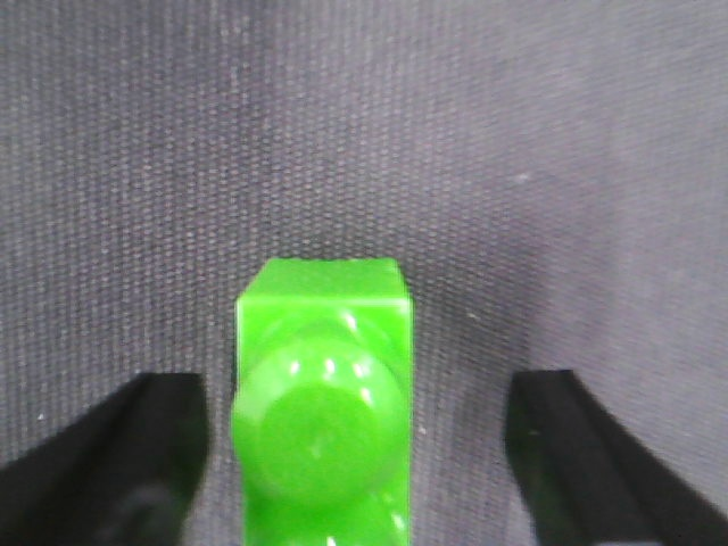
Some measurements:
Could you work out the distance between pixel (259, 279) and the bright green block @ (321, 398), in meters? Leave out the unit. 0.03
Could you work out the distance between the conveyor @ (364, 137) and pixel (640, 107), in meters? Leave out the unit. 0.06
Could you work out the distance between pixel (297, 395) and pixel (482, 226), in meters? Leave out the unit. 0.07
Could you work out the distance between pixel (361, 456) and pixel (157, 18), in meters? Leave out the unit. 0.10
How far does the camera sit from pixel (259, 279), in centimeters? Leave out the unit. 11
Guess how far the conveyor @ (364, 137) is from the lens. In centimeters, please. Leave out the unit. 13
